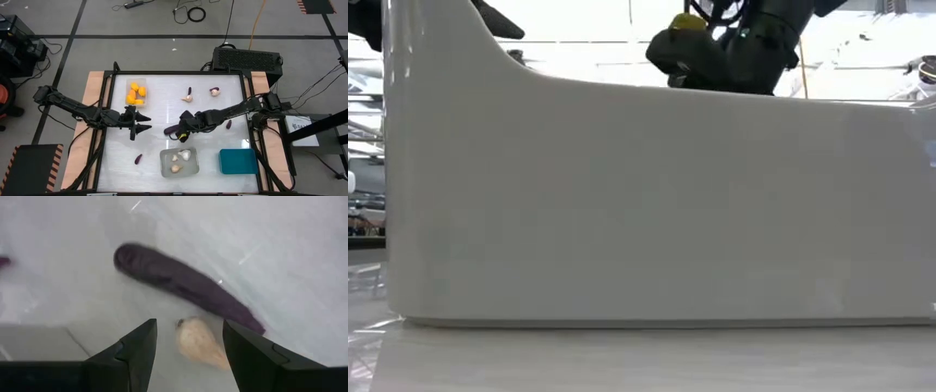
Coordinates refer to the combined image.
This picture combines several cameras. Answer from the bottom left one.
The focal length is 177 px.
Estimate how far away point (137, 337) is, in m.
0.078
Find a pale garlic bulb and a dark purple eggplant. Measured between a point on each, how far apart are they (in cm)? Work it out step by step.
Pale garlic bulb: pixel (199, 343), depth ≈ 15.3 cm
Dark purple eggplant: pixel (185, 286), depth ≈ 16.4 cm
Difference across the image ≈ 5.1 cm
Depth difference = 16.4 - 15.3 = 1.1 cm
Total distance = √(difference across the image² + depth difference²) = √(5.1² + 1.1²) = 5.2 cm
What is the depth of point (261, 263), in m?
0.182
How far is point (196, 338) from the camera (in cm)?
15.3
